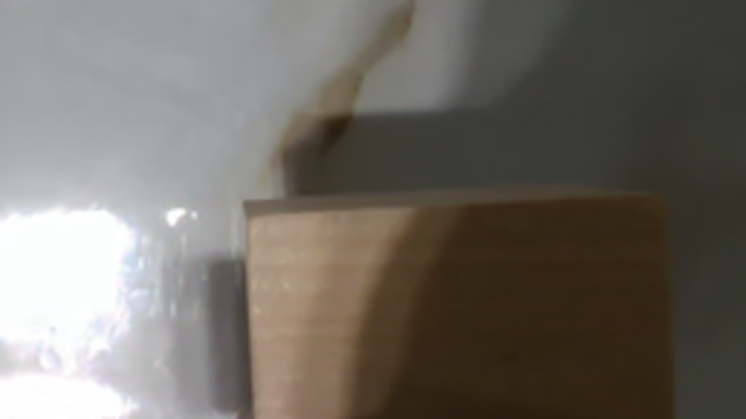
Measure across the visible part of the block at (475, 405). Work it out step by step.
Real span ≈ 6.0 cm
Endpoints: (254, 413), (670, 399)
Apparent span = √((670 - 254)² + (413 - 399)²) = 416 px
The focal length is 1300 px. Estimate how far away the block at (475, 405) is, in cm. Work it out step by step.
Depth = focal length · real span / apparent span = 1300 · 6.0 / 416 = 18.8 cm
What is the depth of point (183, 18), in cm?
30.0
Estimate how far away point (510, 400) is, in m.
0.19
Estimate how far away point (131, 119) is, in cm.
30.2
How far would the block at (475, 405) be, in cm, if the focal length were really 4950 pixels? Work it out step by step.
Depth = focal length · real span / apparent span = 4950 · 6.0 / 416 = 71.4 cm
